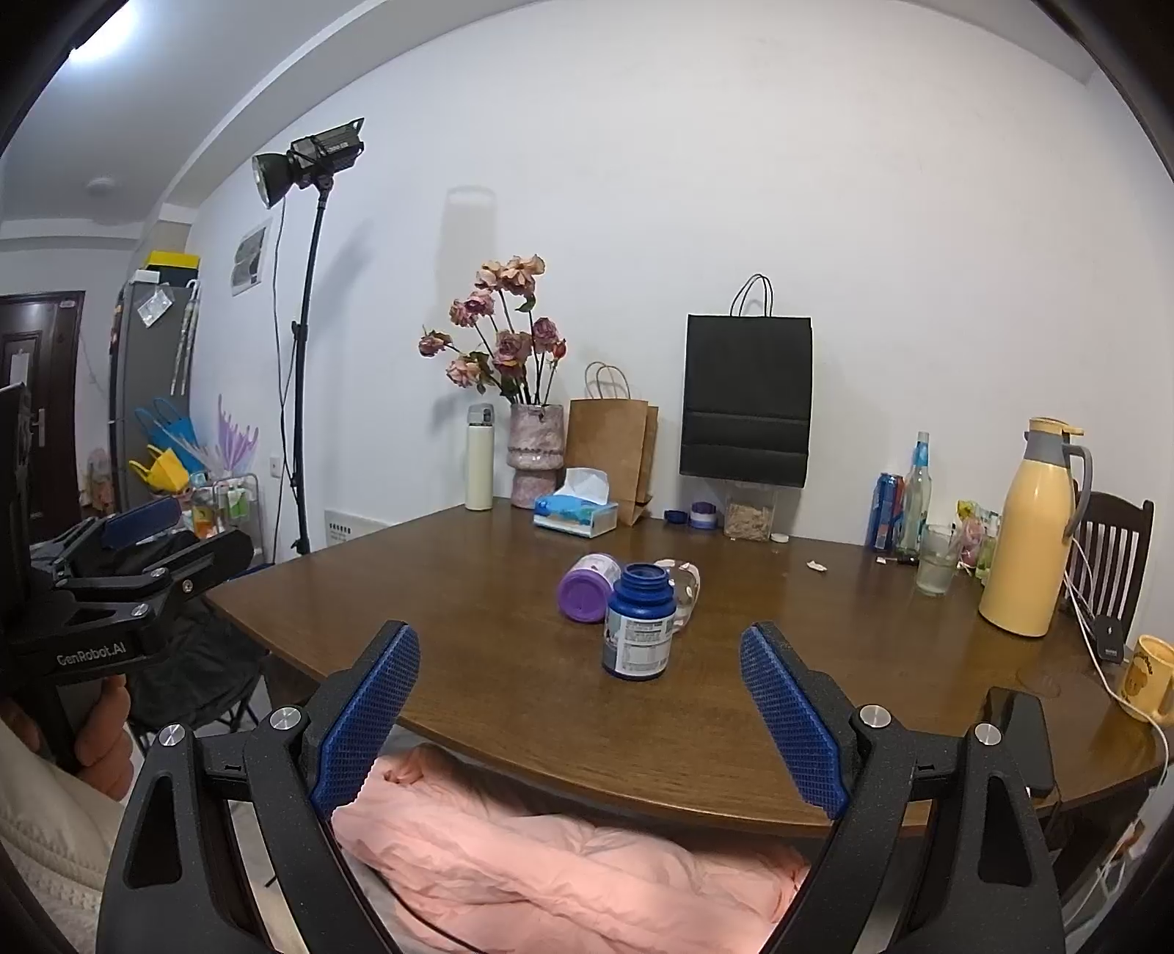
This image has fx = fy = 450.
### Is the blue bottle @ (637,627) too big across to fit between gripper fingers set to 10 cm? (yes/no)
No

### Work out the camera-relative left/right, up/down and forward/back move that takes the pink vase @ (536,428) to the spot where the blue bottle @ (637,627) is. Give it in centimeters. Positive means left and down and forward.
-14.6, 26.3, -61.6

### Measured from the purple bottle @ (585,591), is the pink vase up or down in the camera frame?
up

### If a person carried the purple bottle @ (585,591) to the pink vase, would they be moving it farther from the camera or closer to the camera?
farther

